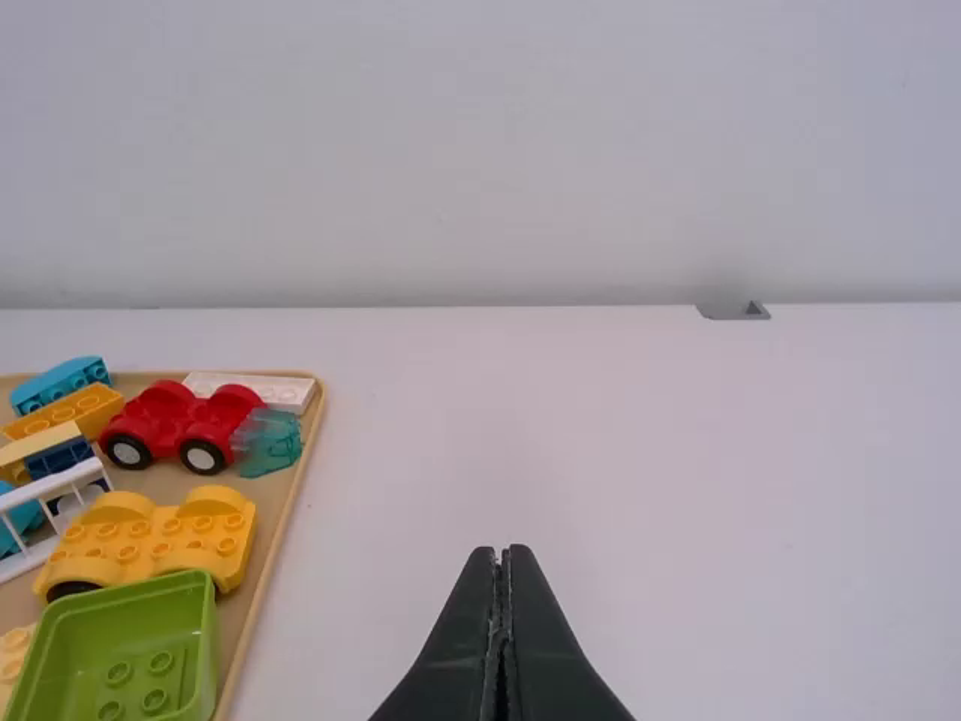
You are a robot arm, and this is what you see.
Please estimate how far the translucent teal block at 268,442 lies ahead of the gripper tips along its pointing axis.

23.3cm

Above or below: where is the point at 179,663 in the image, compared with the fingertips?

Below

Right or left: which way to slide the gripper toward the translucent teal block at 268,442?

Left

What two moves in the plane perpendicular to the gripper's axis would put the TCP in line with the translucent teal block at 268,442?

14.0cm left, 12.8cm down

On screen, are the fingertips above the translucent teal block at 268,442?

No

